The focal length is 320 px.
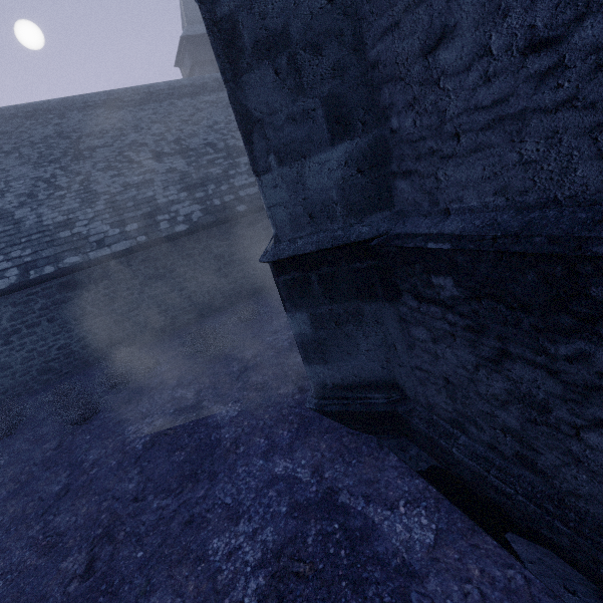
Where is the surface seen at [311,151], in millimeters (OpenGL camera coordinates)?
(95, 1442, -3083)

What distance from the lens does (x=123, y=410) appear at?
6448 millimetres

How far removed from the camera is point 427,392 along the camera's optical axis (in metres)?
3.29

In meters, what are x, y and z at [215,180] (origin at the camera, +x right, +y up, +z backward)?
(-3.00, 4.21, -11.12)

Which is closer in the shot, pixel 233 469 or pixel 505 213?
pixel 505 213

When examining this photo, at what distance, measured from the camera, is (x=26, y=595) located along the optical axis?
132 inches

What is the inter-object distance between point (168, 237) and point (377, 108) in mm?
8281

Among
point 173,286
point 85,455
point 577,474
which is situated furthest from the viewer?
point 173,286

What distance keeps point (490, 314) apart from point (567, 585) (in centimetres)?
198

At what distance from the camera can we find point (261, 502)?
3612 mm

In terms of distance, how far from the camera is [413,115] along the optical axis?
2465 mm

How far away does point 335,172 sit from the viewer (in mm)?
3090

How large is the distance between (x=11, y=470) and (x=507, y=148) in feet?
27.4

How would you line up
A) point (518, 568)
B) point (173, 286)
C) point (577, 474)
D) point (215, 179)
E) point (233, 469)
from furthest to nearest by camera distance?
1. point (215, 179)
2. point (173, 286)
3. point (233, 469)
4. point (518, 568)
5. point (577, 474)

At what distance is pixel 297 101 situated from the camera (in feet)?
9.66

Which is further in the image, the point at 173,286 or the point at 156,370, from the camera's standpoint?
the point at 173,286

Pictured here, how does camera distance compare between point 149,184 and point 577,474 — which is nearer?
point 577,474

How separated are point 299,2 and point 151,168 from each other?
1027 cm

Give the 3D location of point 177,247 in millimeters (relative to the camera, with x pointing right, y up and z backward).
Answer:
(-3865, 1678, -9918)

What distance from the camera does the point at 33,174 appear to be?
10.5m

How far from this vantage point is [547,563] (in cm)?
242

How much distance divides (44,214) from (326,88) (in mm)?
10476

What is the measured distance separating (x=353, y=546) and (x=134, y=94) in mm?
17441
